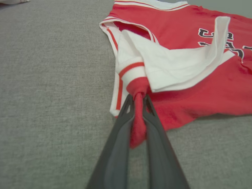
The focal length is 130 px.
Q1. What is the distance between the camera and the jersey at <228, 86>, in inches? A rough figure will do.
A1. 5 inches.

Q2. Please report the distance between the lens and the spot at <36, 9>. Measure in inches. A rough figure will do.
A2. 8 inches.

Q3. Please identify which of the spot at <130, 67> and the spot at <85, 7> is nearest the camera.
A3. The spot at <130, 67>.

Q4. Is the spot at <218, 122> more distant from the camera than 2.3 inches?
A4. Yes.

Q5. Please estimate how far the jersey at <228, 86> lies from the spot at <110, 122>. Measure in inches. A rough figure will do.
A5. 5 inches.

Q6. What's the distance between the spot at <166, 53> and the spot at <218, 122>, in inches? A rough figure will do.
A6. 3 inches.

Q7. Under 8 inches from the camera, the spot at <166, 53>?
A7. Yes.

Q8. Can you tell how far the spot at <110, 122> is from the camera, in inches? A rough figure will do.
A8. 4 inches.

